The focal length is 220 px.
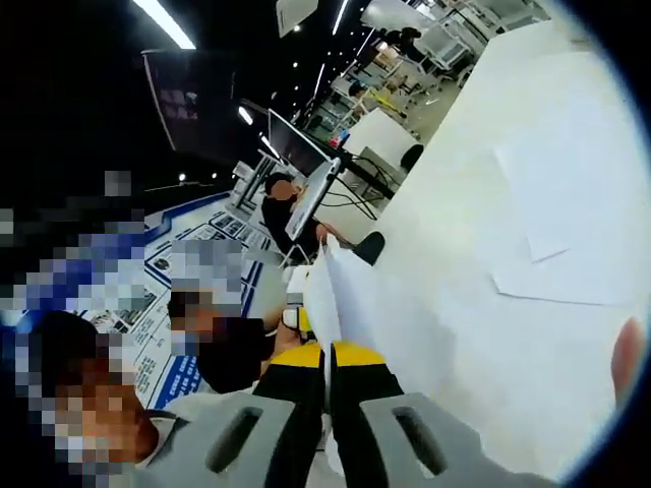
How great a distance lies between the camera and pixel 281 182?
6.004 ft

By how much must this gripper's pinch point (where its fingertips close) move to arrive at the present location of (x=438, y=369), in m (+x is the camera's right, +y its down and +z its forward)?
(0.106, 0.074, 0.047)

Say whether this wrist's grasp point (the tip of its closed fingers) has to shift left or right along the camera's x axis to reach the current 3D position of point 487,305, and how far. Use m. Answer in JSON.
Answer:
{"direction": "right", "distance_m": 0.151}

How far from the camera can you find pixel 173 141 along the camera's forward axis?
697 mm

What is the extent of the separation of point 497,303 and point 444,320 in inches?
2.70

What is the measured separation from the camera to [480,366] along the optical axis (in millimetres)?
136

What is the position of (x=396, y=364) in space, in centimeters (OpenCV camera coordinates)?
(8.7, 14.8, 22.9)

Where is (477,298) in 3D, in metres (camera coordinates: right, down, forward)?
(0.160, 0.055, 0.181)

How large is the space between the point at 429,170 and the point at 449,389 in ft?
1.297

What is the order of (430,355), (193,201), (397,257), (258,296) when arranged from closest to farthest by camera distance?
(430,355) → (397,257) → (258,296) → (193,201)

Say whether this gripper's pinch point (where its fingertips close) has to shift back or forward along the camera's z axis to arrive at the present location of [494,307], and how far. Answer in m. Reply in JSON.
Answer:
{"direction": "forward", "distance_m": 0.029}

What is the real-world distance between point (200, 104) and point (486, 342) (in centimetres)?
86.6

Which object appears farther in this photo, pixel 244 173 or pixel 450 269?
pixel 244 173

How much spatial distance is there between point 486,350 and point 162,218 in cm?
330.8

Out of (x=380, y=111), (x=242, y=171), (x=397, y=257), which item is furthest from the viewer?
(x=242, y=171)

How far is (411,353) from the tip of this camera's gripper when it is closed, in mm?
149

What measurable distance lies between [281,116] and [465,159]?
0.480 metres

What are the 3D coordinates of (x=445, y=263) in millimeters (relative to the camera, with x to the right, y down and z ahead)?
(155, 23, 250)

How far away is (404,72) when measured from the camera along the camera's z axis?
2.994 m

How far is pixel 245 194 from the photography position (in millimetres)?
4644

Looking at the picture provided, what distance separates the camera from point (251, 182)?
4.492 meters

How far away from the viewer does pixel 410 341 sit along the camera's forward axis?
0.234 metres

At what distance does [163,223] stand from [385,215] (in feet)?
9.600

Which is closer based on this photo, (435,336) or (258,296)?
(435,336)

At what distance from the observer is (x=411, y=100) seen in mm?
3416

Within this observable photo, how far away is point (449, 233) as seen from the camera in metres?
0.269

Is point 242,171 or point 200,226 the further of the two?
point 242,171
